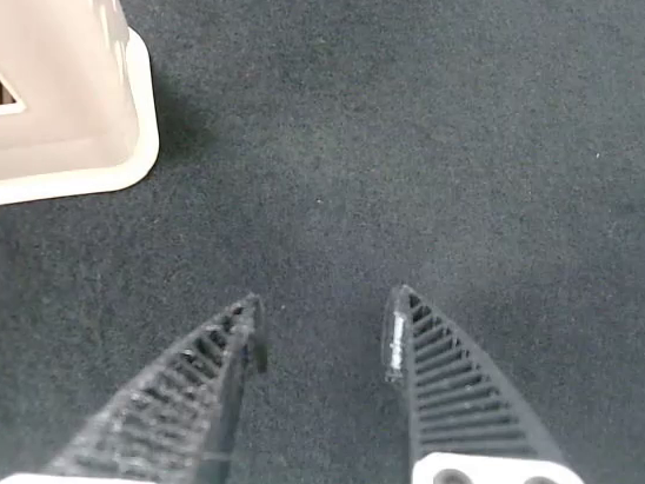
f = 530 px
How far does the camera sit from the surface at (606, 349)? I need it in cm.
18.7 centimeters
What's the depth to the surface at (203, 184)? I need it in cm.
18.9 centimeters
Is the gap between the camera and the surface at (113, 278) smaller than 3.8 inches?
no
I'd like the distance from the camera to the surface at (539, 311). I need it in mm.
189 millimeters
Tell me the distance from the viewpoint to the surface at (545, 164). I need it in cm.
20.5 centimeters
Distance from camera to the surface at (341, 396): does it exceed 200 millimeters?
no
